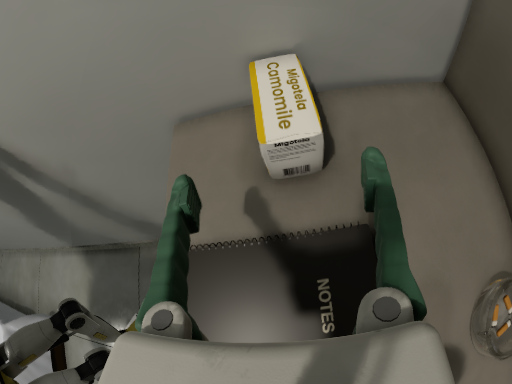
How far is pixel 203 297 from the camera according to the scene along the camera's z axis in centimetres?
24.0

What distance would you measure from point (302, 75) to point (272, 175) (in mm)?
123

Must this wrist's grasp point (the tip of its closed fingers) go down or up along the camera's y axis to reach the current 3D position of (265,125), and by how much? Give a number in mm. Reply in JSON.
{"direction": "up", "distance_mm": 55}

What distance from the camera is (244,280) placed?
0.238 m

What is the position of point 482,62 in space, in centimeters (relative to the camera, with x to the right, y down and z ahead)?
(30.9, -17.7, 18.2)

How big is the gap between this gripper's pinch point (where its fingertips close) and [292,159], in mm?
78

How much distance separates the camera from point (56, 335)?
50.8 cm

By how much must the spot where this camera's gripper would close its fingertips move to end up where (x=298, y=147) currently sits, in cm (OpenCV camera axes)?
(2.6, -3.3, 5.1)

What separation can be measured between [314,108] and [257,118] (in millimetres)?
59

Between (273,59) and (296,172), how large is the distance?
14.7 centimetres

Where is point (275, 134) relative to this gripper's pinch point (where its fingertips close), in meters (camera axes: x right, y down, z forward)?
(0.003, -0.044, 0.045)

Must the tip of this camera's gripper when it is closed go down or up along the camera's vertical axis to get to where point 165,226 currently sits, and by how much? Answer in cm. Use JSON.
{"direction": "down", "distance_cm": 3.0}

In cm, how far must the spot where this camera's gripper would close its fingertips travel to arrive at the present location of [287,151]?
6.6

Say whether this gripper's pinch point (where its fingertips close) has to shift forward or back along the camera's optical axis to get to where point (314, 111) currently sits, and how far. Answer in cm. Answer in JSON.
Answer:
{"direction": "forward", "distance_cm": 4.7}

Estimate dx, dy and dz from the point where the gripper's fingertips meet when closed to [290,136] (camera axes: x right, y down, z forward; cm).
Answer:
(1.7, -4.2, 4.1)

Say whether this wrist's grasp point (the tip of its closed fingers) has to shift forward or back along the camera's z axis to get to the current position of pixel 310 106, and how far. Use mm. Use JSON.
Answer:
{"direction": "forward", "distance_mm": 50}

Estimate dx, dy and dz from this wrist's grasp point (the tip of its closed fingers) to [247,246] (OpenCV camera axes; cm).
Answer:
(-2.5, 6.9, 7.6)

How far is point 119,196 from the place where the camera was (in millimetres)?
621

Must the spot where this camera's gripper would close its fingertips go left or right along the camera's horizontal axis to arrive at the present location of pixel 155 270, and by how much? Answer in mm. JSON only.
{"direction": "left", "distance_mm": 62}

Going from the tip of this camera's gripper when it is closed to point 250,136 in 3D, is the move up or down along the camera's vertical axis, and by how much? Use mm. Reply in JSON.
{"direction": "up", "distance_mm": 67}
